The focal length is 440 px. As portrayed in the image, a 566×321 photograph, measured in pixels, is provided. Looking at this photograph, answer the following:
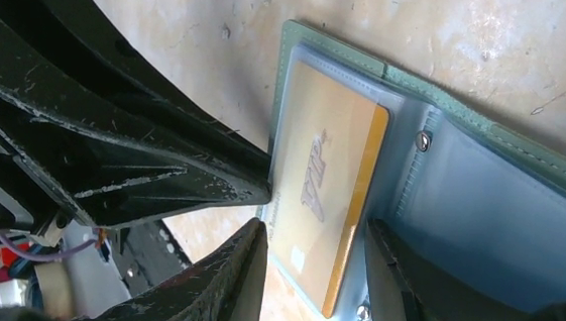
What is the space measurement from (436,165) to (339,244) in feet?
0.156

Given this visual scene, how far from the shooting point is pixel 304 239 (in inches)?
6.75

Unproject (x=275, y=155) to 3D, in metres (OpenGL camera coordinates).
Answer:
(-0.002, 0.002, -0.184)

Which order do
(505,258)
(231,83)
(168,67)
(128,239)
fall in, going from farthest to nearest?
(128,239)
(168,67)
(231,83)
(505,258)

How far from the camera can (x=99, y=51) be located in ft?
0.573

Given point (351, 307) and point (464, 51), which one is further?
point (351, 307)

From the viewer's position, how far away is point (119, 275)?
474 millimetres

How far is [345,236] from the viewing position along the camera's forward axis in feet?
0.490

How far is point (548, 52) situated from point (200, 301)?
0.315 ft

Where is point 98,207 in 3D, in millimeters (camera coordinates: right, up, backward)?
(-79, -20, -197)

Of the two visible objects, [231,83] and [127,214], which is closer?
[127,214]

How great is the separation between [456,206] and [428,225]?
0.041 ft

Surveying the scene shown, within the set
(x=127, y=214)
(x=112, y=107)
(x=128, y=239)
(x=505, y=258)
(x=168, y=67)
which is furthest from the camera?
(x=128, y=239)

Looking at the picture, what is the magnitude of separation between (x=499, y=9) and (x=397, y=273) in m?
0.073

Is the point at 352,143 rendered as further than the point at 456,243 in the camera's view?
Yes

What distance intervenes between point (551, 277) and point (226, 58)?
0.608ft

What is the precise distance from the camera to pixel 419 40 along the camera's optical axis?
13.1 cm

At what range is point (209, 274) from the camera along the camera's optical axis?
9.5 centimetres

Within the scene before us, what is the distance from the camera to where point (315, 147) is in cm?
15.9

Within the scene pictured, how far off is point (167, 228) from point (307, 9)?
231 mm

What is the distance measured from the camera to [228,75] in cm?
23.6

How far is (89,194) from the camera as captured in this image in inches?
7.41

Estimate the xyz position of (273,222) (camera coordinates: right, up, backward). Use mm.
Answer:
(-3, -27, -190)
